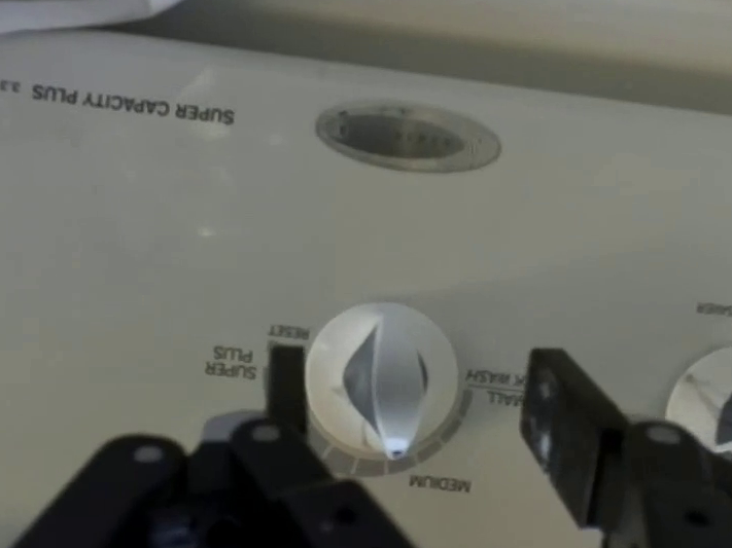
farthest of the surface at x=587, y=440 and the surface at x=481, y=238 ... the surface at x=481, y=238
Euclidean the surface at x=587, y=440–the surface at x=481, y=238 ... 8.1 centimetres
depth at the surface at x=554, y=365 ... 15.8 centimetres
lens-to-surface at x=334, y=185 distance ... 20.3 centimetres
